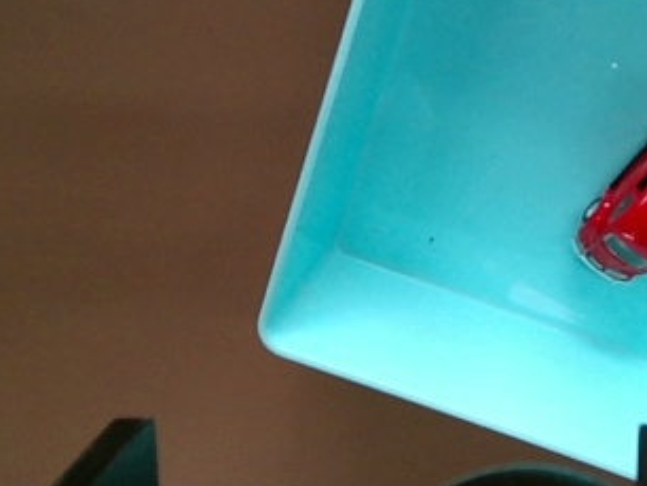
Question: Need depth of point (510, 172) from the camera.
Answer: 43.6cm.

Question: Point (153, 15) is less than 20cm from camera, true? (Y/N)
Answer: N.

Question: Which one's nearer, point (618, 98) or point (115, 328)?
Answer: Point (618, 98).

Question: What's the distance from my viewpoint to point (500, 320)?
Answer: 45.5cm.

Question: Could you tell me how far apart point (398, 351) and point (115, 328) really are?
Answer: 19.6cm.

